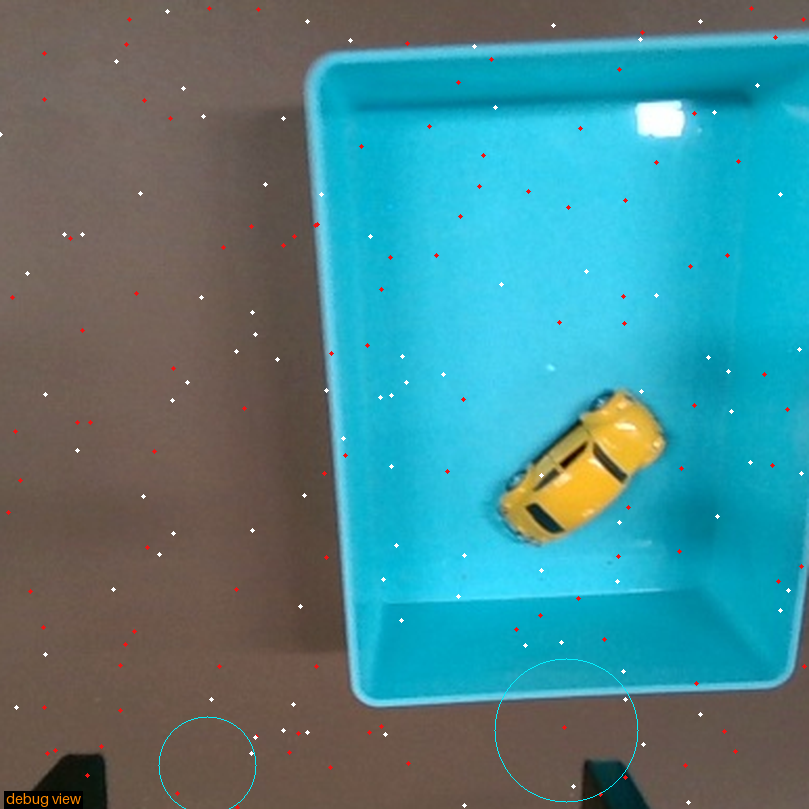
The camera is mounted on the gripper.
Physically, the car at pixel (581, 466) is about 4 inches in length.
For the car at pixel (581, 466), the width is 2 inches.
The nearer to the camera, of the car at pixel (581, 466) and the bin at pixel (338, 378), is the bin.
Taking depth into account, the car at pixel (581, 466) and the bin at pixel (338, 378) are 6 inches apart.
